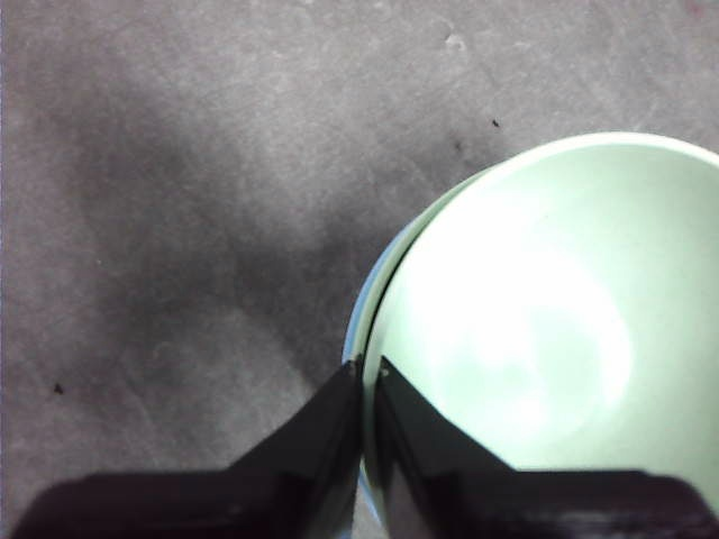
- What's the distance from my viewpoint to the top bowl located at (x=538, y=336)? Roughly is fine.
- 170 mm
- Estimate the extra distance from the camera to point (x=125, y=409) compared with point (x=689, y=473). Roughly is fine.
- 33 mm
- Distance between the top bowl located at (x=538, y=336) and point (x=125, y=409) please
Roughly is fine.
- 149 mm
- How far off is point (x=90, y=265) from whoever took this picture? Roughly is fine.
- 195 mm
